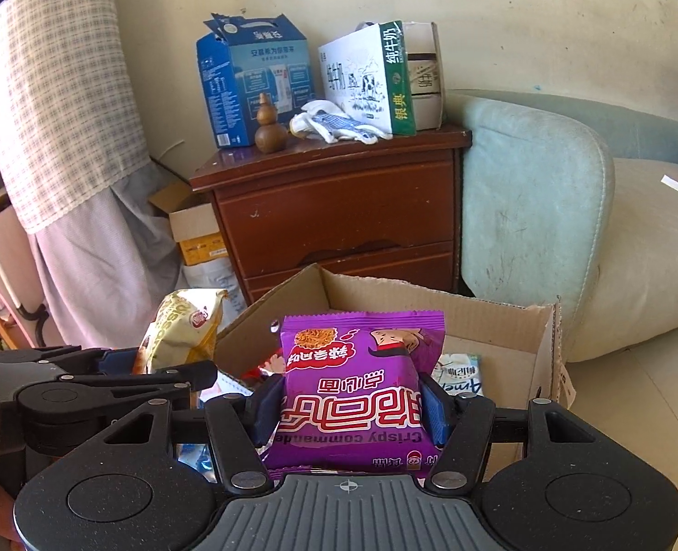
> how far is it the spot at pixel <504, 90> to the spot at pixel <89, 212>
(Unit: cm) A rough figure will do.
111 cm.
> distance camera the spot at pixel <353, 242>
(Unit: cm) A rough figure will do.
63 cm.
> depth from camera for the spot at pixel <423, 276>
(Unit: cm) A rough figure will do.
69 cm.
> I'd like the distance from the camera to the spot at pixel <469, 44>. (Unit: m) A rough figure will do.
0.76 m.
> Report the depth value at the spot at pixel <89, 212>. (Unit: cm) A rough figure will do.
56 cm.
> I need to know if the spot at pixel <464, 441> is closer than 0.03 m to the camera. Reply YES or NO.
NO.
